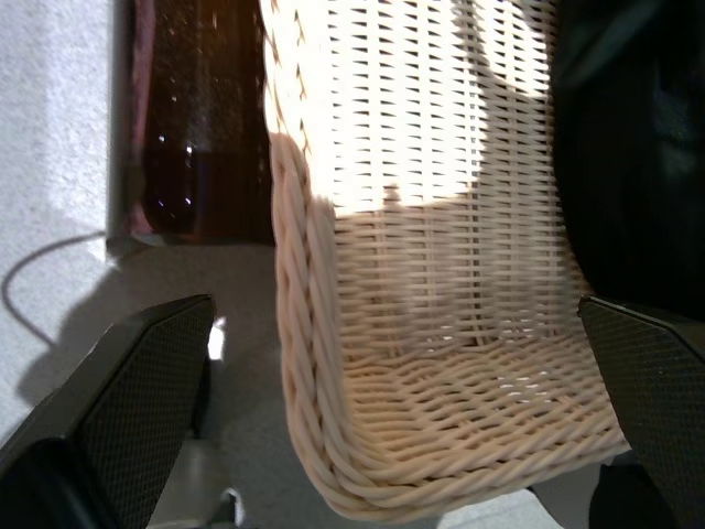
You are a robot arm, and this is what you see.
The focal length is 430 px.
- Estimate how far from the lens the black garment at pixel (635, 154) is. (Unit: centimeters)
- ~19.4 cm
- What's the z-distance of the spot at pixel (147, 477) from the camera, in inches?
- ~3.0 in
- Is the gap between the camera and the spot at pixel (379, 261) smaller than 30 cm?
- yes
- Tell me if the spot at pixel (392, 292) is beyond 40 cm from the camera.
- no
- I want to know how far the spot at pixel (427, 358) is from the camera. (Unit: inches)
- ~7.3 in
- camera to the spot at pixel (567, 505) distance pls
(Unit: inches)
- ~13.4 in
